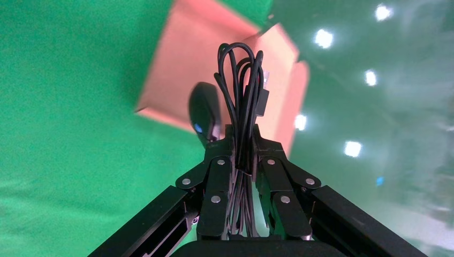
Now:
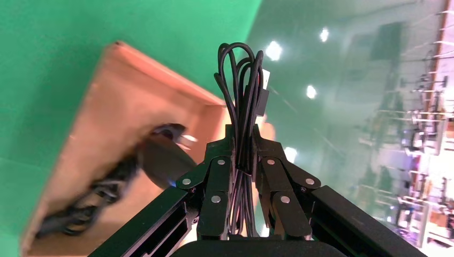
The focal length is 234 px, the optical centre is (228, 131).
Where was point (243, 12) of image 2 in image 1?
out of view
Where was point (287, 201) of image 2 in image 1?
on the gripper
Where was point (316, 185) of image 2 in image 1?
on the gripper
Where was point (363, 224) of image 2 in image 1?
on the gripper
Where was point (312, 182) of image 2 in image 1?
on the gripper
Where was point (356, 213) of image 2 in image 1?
on the gripper
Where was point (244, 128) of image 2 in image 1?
on the gripper
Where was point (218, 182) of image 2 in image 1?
on the gripper
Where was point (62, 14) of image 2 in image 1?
out of view
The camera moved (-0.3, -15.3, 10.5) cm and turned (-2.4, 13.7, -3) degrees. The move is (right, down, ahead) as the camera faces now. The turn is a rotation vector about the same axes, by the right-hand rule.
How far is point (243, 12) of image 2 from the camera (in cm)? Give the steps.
In image 1: out of view, so can't triangulate
Estimated depth ≈ 46.8 cm
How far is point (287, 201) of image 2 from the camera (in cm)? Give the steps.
In image 1: it moves with the camera, so can't triangulate
Estimated depth ≈ 8.8 cm
